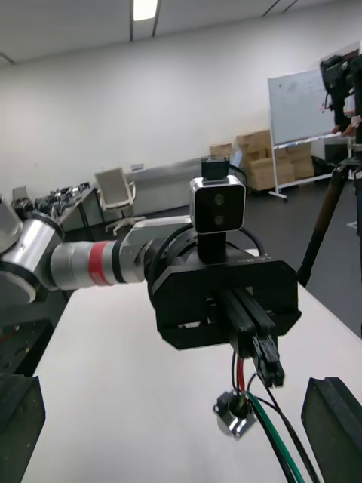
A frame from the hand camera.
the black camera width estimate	0.043 m.
